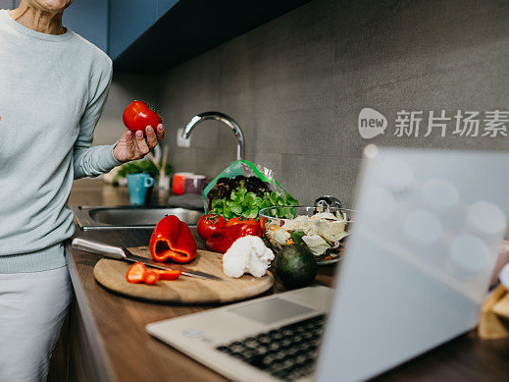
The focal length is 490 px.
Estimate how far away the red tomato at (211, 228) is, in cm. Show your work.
Edge pixels: (198, 236), (222, 216)
Actual size ≈ 7.0 cm
Apparent size = √((222 − 198)² + (236 − 216)²) = 31 px
Depth = focal length × actual size ÷ apparent size = 490 × 7.0 ÷ 31 = 110.6 cm
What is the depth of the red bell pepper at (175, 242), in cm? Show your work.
Edge pixels: (173, 214), (173, 262)
Actual size ≈ 9.3 cm
Apparent size = 262 − 214 = 48 px
Depth = focal length × actual size ÷ apparent size = 490 × 9.3 ÷ 48 = 94.9 cm
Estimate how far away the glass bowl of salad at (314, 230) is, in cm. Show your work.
Edge pixels: (259, 220), (348, 235)
Actual size ≈ 17.4 cm
Apparent size = √((348 − 259)² + (235 − 220)²) = 90 px
Depth = focal length × actual size ÷ apparent size = 490 × 17.4 ÷ 90 = 94.7 cm
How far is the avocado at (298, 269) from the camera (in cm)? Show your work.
Edge pixels: (295, 243), (295, 288)
Actual size ≈ 7.3 cm
Apparent size = 288 − 243 = 45 px
Depth = focal length × actual size ÷ apparent size = 490 × 7.3 ÷ 45 = 79.5 cm
